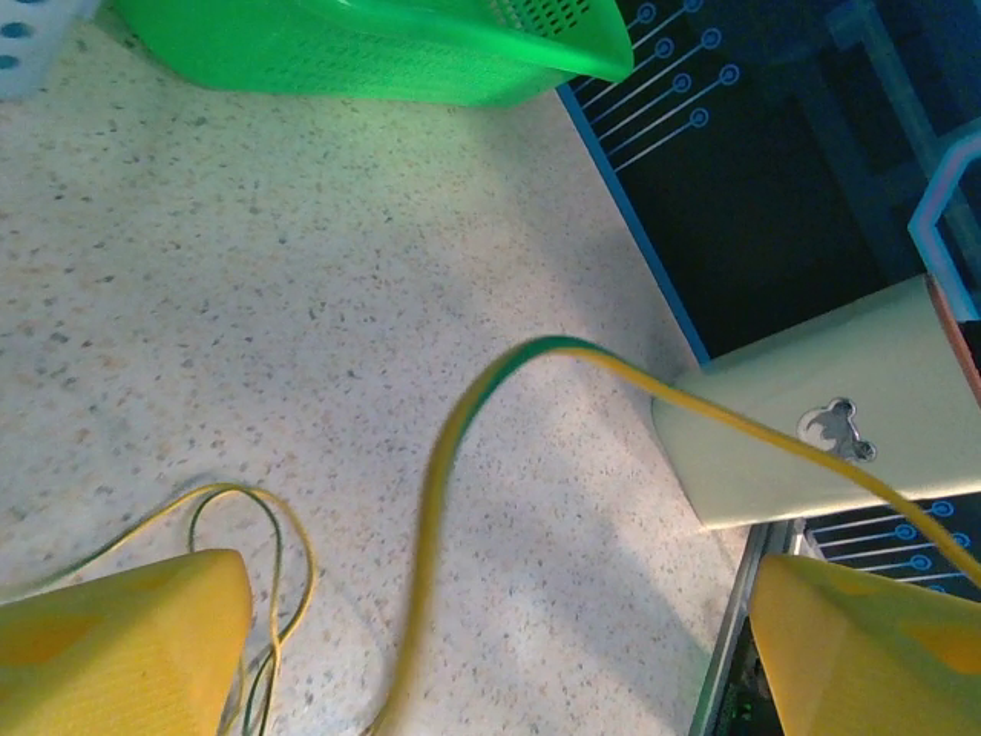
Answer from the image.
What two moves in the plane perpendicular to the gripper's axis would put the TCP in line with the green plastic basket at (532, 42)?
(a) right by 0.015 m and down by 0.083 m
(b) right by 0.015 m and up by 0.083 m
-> (b)
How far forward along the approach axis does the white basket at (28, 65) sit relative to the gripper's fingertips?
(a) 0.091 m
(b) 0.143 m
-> (b)
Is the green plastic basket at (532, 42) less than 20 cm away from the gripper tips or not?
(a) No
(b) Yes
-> (a)
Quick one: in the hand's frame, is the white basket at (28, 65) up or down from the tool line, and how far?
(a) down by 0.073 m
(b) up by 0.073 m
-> (b)
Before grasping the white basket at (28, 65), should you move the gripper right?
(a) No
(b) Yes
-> (a)
